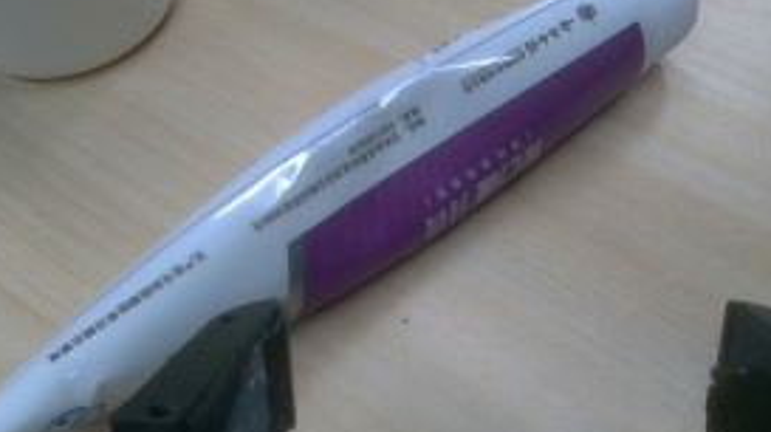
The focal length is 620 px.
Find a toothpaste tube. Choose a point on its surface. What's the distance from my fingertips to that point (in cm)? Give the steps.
Where the fingertips would meet: at (493, 340), depth ≈ 11.2 cm
Toothpaste tube: at (377, 176), depth ≈ 13.4 cm
Ahead = object depth − fingertip depth = 13.4 − 11.2 = 2.2 cm
Right of the fingertips ≈ -2.4 cm
Down from the fingertips ≈ -3.4 cm
Straight-line distance = √(ahead² + right² + down²) = √(2.2² + (-2.4)² + (-3.4)²) = 4.7 cm
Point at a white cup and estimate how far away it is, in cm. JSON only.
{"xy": [43, 15], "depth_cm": 17.3}
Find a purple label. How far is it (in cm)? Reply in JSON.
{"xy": [427, 196], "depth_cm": 14.0}
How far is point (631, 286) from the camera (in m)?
0.15
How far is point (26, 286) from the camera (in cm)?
15.8
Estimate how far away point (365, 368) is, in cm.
14.2
